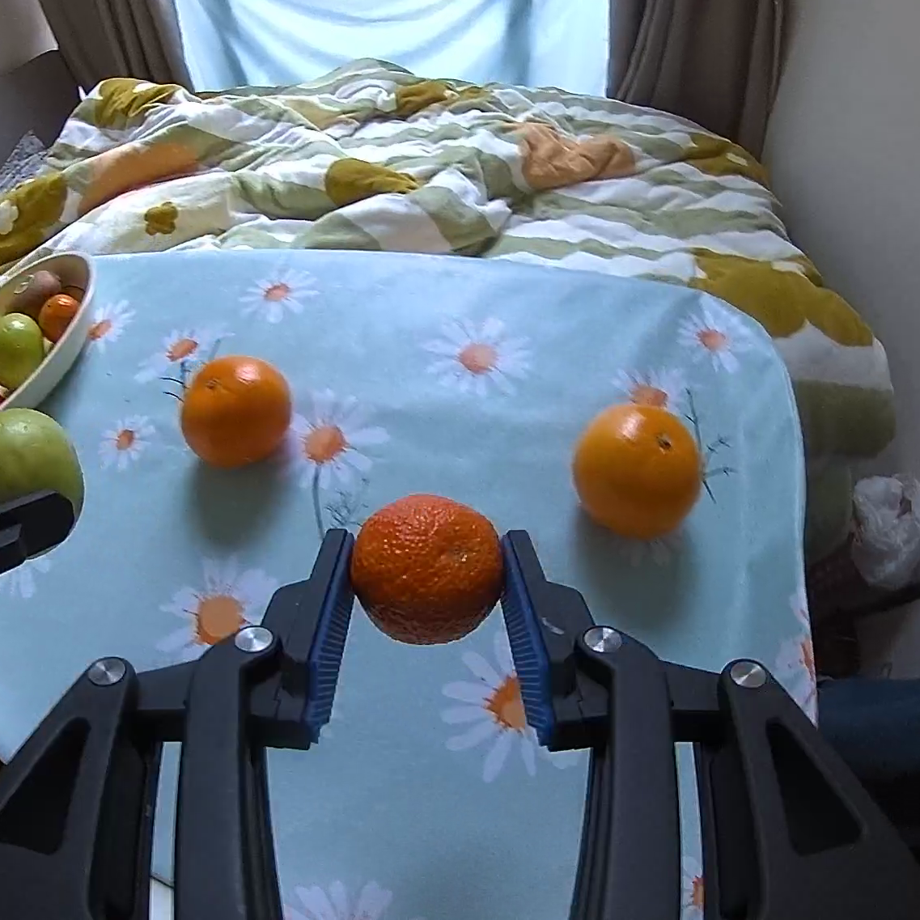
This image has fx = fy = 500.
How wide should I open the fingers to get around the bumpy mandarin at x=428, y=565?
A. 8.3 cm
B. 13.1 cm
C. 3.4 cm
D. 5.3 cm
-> C
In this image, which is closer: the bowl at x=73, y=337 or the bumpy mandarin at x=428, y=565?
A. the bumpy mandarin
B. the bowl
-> A
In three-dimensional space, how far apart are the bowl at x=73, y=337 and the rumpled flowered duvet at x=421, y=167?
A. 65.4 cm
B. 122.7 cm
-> A
